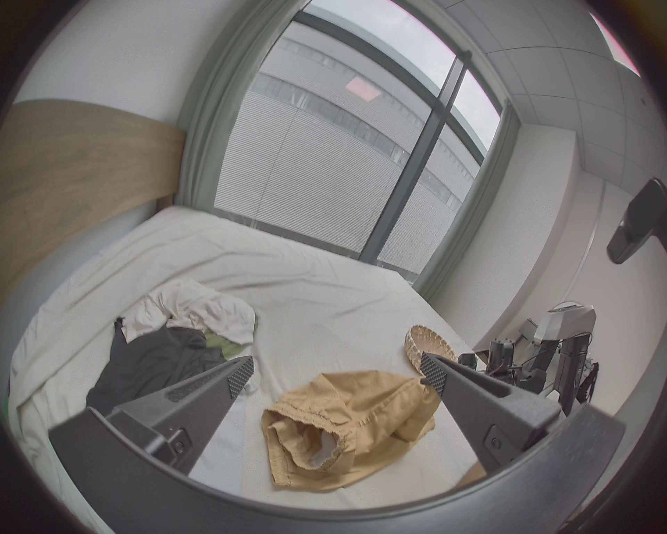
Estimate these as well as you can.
What's the z-distance of the spot at pixel x=216, y=374 from the camera?
Options: 0.230 m | 0.064 m | 0.122 m
0.064 m
Taking depth into account, what's the distance between the spot at pixel x=379, y=274 and the spot at pixel x=392, y=418?
Options: 0.571 m | 1.202 m
1.202 m
Find the depth of the spot at pixel x=392, y=418.
Options: 0.300 m | 0.482 m | 0.776 m | 1.249 m
0.300 m
distance from camera to the spot at pixel x=271, y=390?
Options: 0.168 m | 0.725 m | 0.349 m
0.349 m
